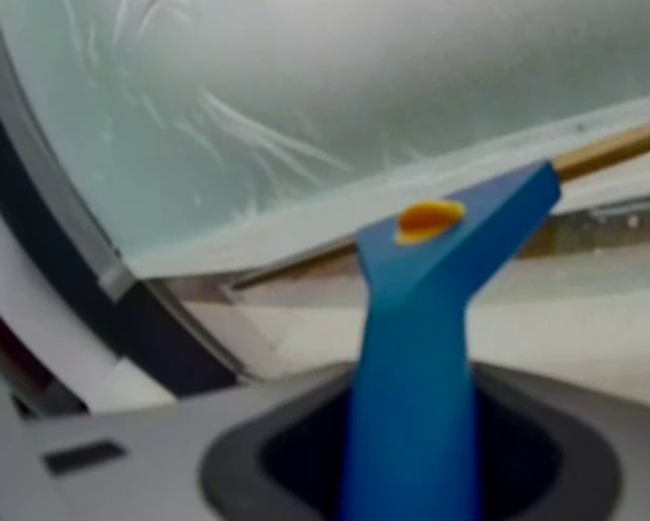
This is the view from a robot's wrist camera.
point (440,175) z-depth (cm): 13.9
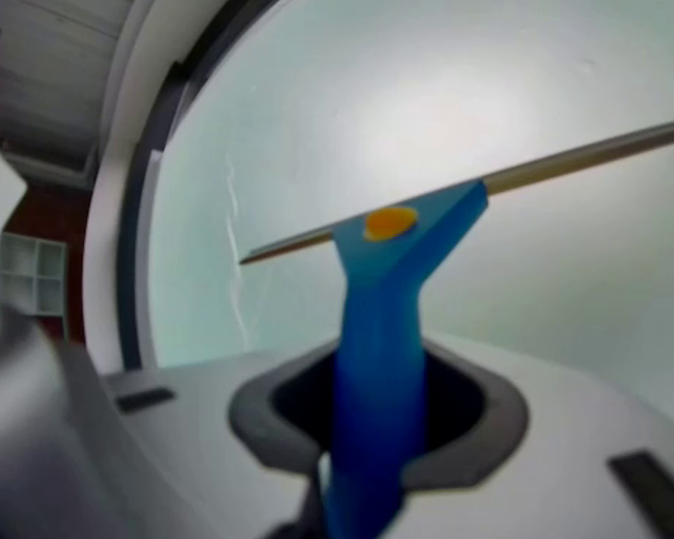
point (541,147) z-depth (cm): 7.0
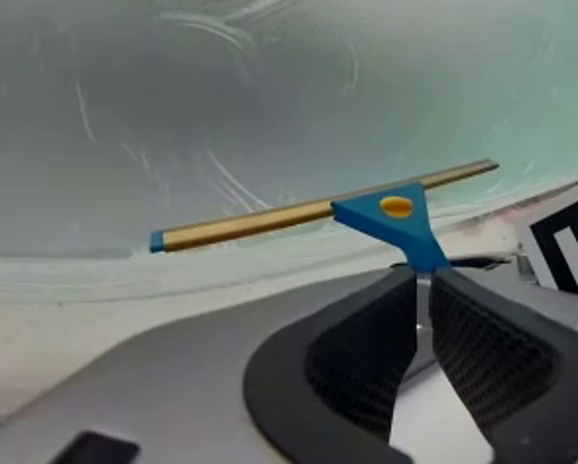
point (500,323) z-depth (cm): 6.8
